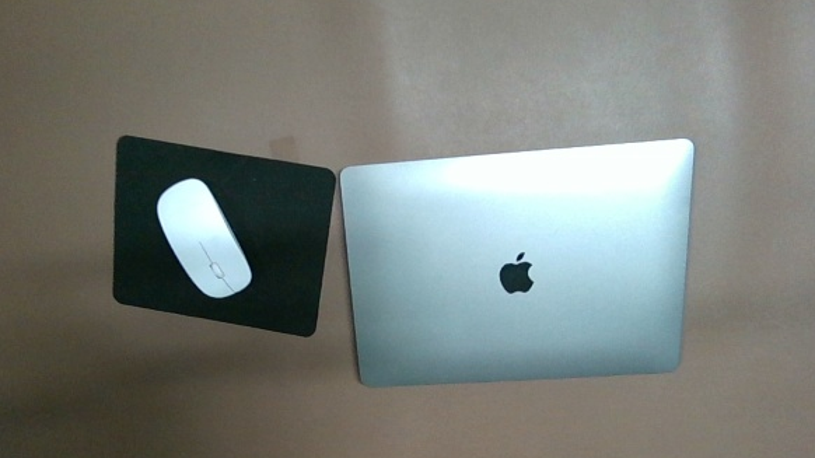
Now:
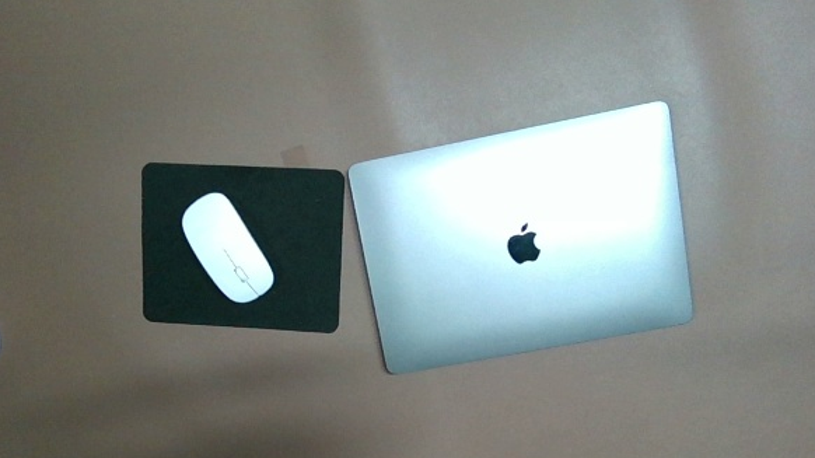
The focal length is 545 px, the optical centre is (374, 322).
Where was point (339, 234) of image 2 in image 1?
[325, 237]
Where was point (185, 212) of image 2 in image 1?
[161, 195]
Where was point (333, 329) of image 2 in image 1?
[310, 334]
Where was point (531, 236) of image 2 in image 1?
[526, 266]
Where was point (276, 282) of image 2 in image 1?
[254, 280]
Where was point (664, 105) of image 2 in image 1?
[689, 144]
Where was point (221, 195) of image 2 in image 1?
[202, 182]
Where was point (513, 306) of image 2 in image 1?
[497, 334]
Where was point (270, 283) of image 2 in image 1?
[248, 281]
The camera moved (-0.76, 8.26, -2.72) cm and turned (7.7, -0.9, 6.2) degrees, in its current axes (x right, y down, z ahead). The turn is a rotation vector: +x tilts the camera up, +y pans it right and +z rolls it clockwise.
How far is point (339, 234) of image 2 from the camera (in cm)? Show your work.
Same point in image 1: (325, 237)
Lens distortion: small
Corrected for the turn = (325, 237) rotated by (-7.7, 0.9, -6.2) degrees = (329, 316)
Disparity in y = 316 − 234 = 82 px
Pixels from centre = 316 − 322 = -6 px
Depth = (focal length × move down − pixels from centre × move ahead) ÷ disparity = (545 × 8.26 − (-6) × (-2.72)) ÷ 82 = (4501.7 − 16.32) ÷ 82 = 4485.38 ÷ 82 = 54.7 cm
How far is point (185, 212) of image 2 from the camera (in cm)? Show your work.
Same point in image 1: (161, 195)
Lens distortion: small
Corrected for the turn = (161, 195) rotated by (-7.7, 0.9, -6.2) degrees = (166, 293)
Disparity in y = 293 − 212 = 81 px
Pixels from centre = 293 − 322 = -29 px
Depth = (focal length × move down − pixels from centre × move ahead) ÷ disparity = (545 × 8.26 − (-29) × (-2.72)) ÷ 81 = (4501.7 − 78.88) ÷ 81 = 4422.82 ÷ 81 = 54.6 cm
